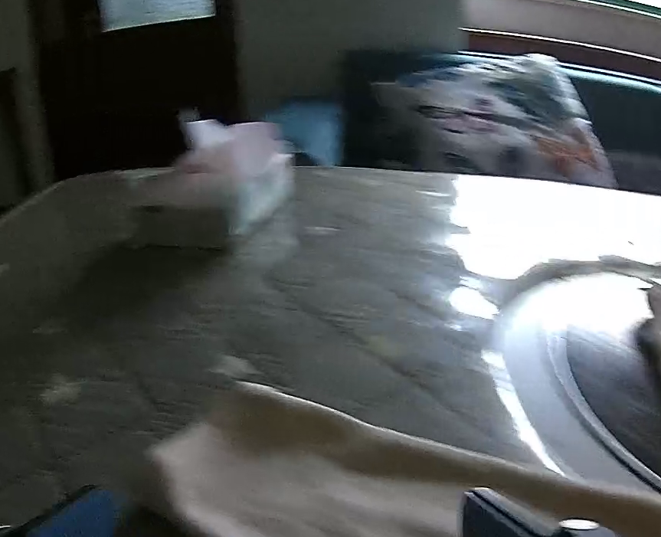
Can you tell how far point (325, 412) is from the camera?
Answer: 22.0 centimetres from the camera.
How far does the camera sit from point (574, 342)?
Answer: Looks like 29.3 centimetres.
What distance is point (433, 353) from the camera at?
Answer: The depth is 27.7 centimetres.
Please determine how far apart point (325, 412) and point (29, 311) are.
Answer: About 20.3 centimetres apart.
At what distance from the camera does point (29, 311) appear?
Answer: That's 31.0 centimetres.
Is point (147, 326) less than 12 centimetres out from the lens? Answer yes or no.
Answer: no
